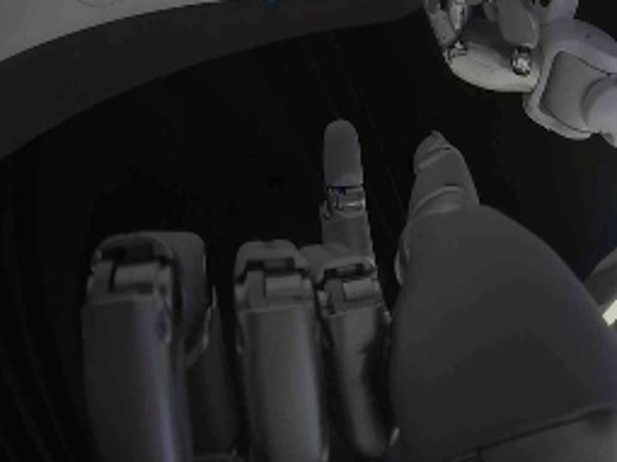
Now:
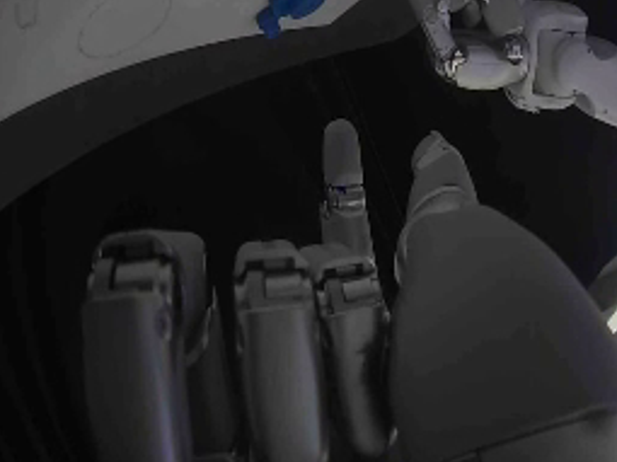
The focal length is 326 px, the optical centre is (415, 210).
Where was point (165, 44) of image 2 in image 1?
out of view
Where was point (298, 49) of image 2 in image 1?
[298, 19]
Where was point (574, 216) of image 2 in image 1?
[571, 210]
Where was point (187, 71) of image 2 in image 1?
[184, 31]
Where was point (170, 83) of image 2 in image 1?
[166, 43]
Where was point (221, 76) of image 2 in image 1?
[219, 40]
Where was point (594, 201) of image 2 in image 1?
[591, 197]
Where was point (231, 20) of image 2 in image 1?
out of view
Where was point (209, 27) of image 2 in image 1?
out of view
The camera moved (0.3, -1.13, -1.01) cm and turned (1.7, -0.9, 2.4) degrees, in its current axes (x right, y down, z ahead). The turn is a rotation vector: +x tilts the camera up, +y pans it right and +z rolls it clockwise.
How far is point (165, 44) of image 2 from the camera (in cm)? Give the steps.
Match in image 1: out of view, so can't triangulate
Depth by eye ≈ 20.3 cm
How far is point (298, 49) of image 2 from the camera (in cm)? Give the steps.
Match in image 1: (298, 19)
Lens distortion: too large to triangulate
Depth by eye ≈ 45.5 cm
